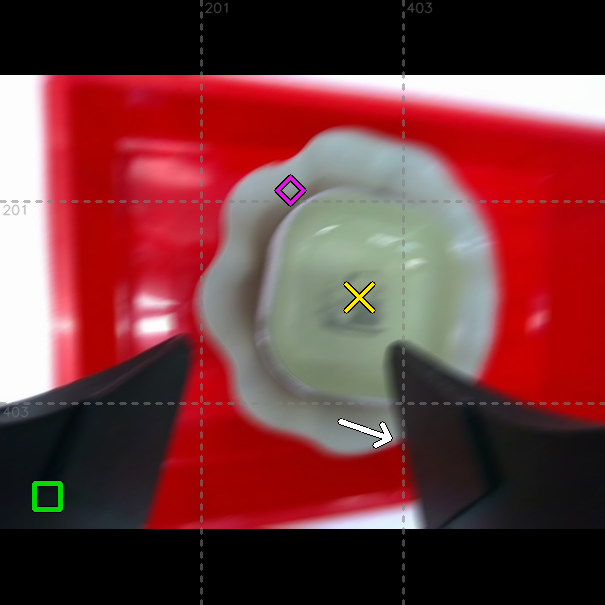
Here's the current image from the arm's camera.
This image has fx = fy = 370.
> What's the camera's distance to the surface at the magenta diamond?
Around 9.9 inches.
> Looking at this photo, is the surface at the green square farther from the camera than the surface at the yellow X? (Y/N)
N.
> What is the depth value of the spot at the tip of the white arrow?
Around 10.6 inches.
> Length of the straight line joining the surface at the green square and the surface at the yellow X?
Around 9.7 inches.
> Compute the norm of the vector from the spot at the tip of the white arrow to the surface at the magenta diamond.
Around 7.5 inches.
